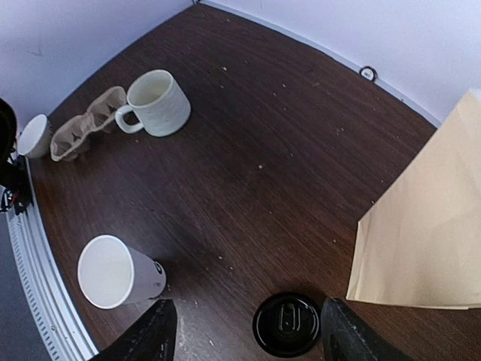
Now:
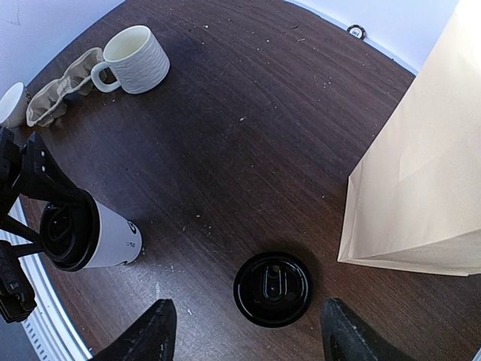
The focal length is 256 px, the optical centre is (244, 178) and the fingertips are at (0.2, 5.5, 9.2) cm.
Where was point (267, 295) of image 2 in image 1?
[282, 329]
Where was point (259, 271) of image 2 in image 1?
[275, 309]
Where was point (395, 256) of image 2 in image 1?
[399, 297]
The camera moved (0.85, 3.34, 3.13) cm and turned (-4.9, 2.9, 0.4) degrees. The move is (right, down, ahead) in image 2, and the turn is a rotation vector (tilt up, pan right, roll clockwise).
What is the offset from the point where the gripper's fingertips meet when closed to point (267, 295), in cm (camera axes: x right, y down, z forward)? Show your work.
Match in image 1: (282, 329)
Lens distortion: too large to triangulate
Depth by eye ≈ 27.5 cm
Right of the camera ≈ 2.8 cm
Down from the camera ≈ 13.5 cm
Offset = (right, down, depth) - fingertips = (2.8, 13.5, 27.5) - (0.2, 5.5, 9.2) = (2.6, 8.0, 18.3) cm
Between the fingers? no
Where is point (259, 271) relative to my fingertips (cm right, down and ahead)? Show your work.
Match in image 1: (275, 309)
Lens distortion: too large to triangulate
Depth by eye ≈ 28.0 cm
Right of the camera ≈ 1.8 cm
Down from the camera ≈ 10.7 cm
Offset = (right, down, depth) - fingertips = (1.8, 10.7, 28.0) - (0.2, 5.5, 9.2) = (1.6, 5.2, 18.8) cm
Between the fingers? no
